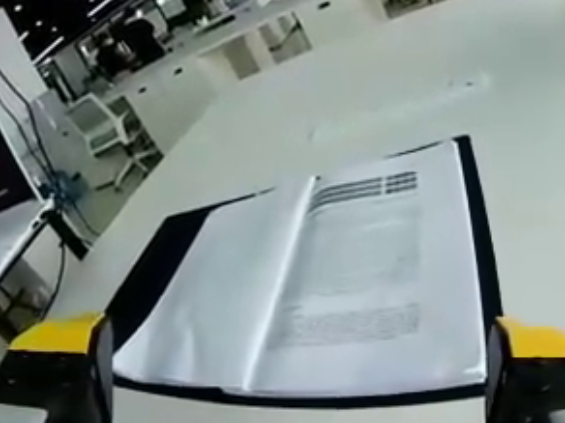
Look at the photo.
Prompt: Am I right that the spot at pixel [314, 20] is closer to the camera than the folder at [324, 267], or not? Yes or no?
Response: no

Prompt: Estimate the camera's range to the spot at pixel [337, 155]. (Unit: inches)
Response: The spot at pixel [337, 155] sits about 22.5 in away.

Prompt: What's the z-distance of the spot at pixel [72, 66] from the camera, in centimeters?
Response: I'd estimate 487.3 cm.

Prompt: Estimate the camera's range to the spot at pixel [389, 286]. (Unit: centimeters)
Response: Maybe 33.0 cm.

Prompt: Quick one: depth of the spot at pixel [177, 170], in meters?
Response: Roughly 0.857 m.

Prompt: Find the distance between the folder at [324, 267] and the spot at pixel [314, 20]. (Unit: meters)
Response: Just about 2.305 m.

